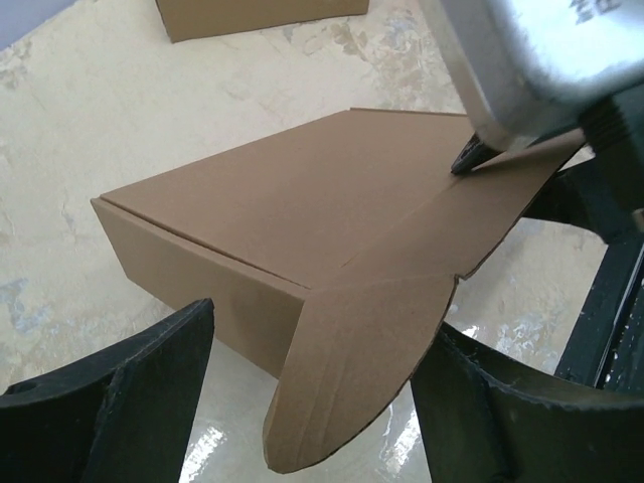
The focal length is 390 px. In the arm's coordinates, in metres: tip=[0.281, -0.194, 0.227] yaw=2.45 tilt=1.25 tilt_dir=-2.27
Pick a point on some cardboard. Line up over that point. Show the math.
Cardboard: at (329, 233)
Where the gripper would land: (306, 309)
Offset right in the picture ~ 0.009 m
Offset up in the picture ~ 0.035 m
Picture right, in the arm's axes = (cos(yaw), sin(yaw)) = (cos(2.45), sin(2.45)) = (-0.770, 0.638)
Picture up, in the arm's axes = (-sin(yaw), cos(yaw)) = (-0.638, -0.770)
Move = offset right * picture right + offset up * picture up = 0.009 * (-0.770, 0.638) + 0.035 * (-0.638, -0.770) = (-0.029, -0.021) m
Goal = tip + move = (0.281, -0.194) + (-0.029, -0.021) = (0.252, -0.215) m
Distance to move = sqrt((-0.029)**2 + (-0.021)**2) = 0.036 m
Lined up to begin with (within 0.02 m)? 0.036 >= 0.02, so no
